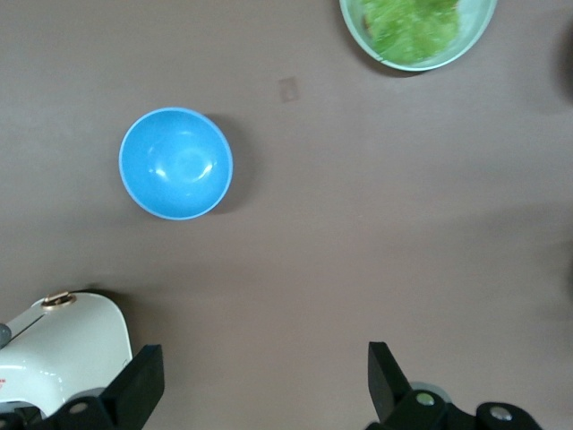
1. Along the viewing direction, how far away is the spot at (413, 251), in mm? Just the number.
518
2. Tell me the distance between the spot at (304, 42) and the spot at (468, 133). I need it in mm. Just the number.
261
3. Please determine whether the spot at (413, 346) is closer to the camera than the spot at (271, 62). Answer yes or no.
No
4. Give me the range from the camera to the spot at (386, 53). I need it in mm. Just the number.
429
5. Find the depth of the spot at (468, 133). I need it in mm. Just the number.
487
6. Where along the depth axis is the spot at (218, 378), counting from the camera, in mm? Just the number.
544
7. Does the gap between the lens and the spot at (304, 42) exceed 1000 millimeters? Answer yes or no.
No
